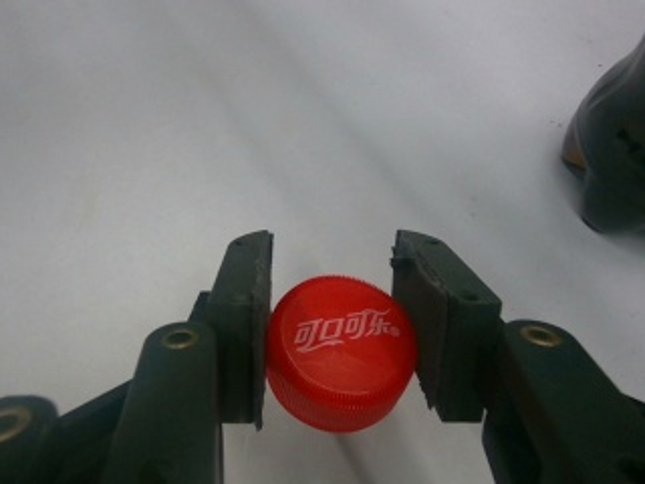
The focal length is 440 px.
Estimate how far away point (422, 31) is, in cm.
17.9
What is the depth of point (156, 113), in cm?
16.9
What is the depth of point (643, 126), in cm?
11.7
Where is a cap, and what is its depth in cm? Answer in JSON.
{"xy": [341, 353], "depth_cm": 8.0}
